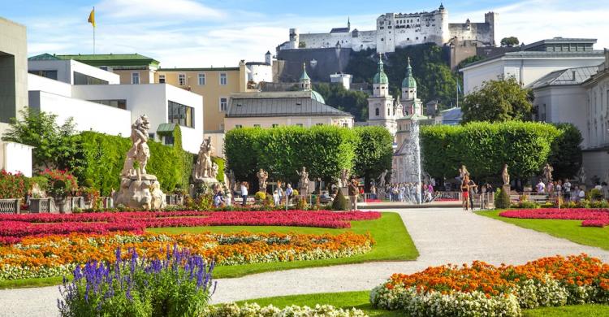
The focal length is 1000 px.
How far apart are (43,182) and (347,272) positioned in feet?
95.5

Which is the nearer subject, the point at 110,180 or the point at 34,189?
the point at 34,189

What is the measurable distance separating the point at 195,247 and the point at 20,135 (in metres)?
33.0

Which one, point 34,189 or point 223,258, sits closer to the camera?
point 223,258

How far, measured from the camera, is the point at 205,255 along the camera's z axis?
2197cm

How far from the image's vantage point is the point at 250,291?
17609 mm

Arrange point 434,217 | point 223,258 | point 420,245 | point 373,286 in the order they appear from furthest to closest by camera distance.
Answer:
point 434,217 > point 420,245 > point 223,258 > point 373,286

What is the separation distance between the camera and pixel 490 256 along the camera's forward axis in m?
23.2

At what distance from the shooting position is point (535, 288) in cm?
1469

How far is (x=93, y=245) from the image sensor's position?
24.2 meters

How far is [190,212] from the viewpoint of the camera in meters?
40.1

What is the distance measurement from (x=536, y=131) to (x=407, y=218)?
138ft

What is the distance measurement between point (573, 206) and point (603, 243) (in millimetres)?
19081

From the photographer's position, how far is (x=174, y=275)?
12281 millimetres

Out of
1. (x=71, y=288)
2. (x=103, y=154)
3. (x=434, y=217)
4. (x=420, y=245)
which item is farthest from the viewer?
(x=103, y=154)

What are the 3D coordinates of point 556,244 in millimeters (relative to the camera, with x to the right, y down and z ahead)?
(6618, 2248, 26297)

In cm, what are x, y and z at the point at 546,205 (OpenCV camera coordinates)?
(1112, 215, 4612)

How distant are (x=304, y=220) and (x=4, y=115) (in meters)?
28.1

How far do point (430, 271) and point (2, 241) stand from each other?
44.1ft

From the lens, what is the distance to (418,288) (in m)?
14.3

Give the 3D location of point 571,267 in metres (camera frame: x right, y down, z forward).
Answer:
(4.15, 1.70, 15.60)

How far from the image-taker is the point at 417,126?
77.7m

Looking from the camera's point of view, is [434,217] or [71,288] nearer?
[71,288]
